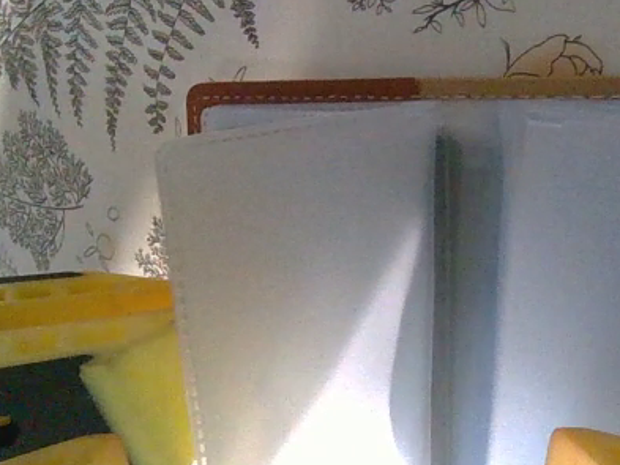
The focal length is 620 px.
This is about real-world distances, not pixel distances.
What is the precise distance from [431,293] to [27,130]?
0.545 feet

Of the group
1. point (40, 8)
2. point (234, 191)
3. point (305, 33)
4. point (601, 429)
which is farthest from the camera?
point (40, 8)

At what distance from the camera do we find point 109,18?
17.8 centimetres

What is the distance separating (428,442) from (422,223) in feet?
0.160

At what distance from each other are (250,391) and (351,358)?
2.2 cm

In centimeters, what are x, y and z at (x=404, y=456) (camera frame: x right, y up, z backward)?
(1.9, -4.6, -12.5)

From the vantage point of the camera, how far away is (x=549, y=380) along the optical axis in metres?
0.111

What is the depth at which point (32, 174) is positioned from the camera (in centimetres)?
22.5

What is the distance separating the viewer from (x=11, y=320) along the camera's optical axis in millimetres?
144

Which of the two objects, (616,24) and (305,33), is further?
(305,33)

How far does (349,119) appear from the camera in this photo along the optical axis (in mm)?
96

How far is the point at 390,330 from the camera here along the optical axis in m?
0.115

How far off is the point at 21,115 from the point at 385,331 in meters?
0.169

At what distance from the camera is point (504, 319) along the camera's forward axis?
0.377 feet

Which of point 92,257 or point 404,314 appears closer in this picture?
point 404,314

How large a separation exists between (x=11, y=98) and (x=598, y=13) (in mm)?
198

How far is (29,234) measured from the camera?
0.777ft

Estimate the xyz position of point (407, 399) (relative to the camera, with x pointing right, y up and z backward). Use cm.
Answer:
(2.0, -3.3, -12.2)

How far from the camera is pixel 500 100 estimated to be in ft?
0.359

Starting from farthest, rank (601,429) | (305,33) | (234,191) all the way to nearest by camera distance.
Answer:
(305,33) → (601,429) → (234,191)

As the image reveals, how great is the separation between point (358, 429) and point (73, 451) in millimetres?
51

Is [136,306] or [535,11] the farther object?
[136,306]

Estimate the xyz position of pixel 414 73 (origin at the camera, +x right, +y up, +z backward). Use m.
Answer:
(0.021, 0.031, -0.121)
